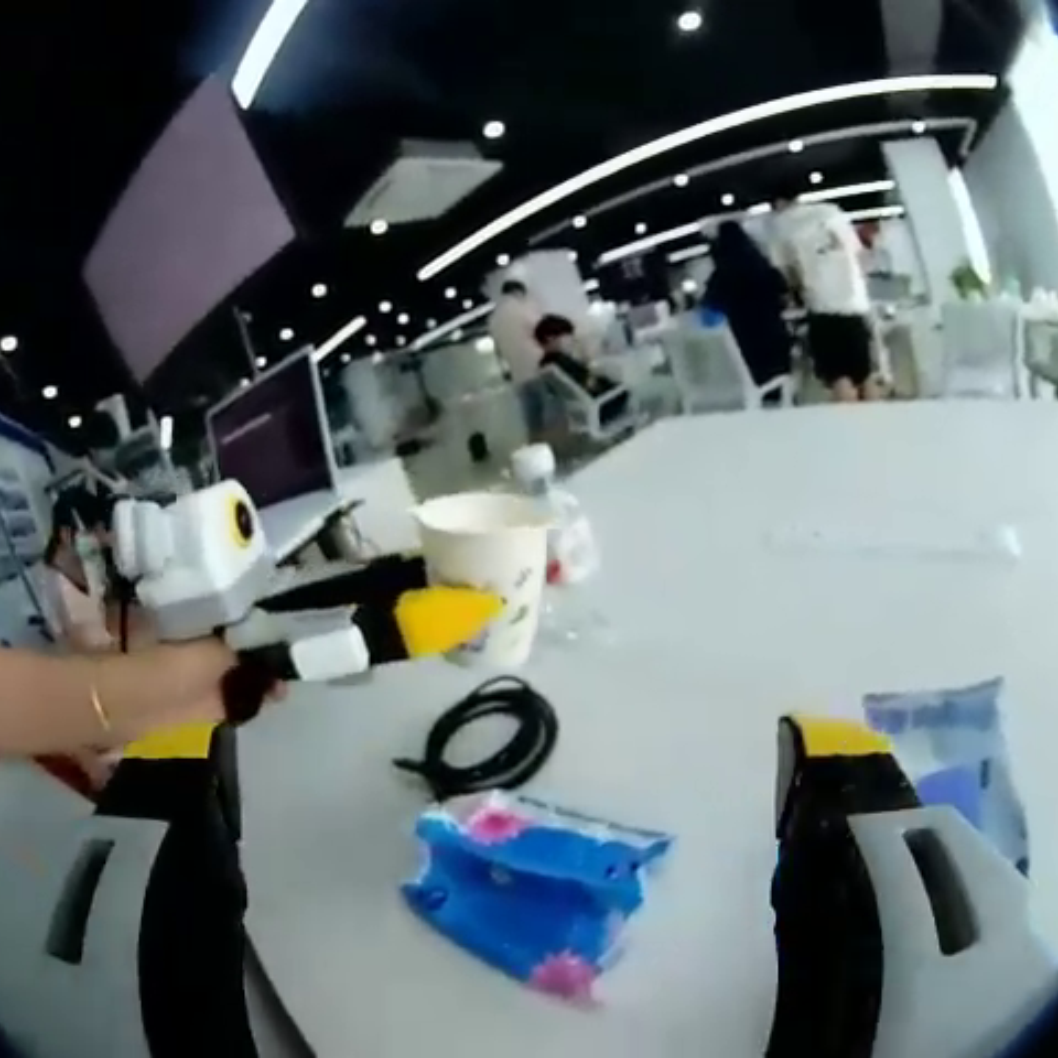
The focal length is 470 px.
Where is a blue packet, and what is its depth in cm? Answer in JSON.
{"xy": [534, 882], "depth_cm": 17.5}
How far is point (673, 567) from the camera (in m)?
0.47
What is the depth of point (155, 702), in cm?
18.1
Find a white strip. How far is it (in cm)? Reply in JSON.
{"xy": [622, 164], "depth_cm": 307.7}
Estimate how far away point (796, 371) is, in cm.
216.7
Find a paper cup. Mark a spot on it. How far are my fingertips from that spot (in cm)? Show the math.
Where the fingertips would meet: pixel (541, 711), depth ≈ 12.8 cm
Paper cup: pixel (481, 538), depth ≈ 20.6 cm
Forward = object depth - fingertip depth = 20.6 - 12.8 = 7.8 cm
Right of the fingertips ≈ -2.1 cm
Down from the fingertips ≈ -4.7 cm
Distance = √(forward² + right² + down²) = √(7.8² + (-2.1)² + (-4.7)²) = 9.3 cm
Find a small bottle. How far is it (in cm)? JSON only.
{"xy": [574, 560], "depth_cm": 38.2}
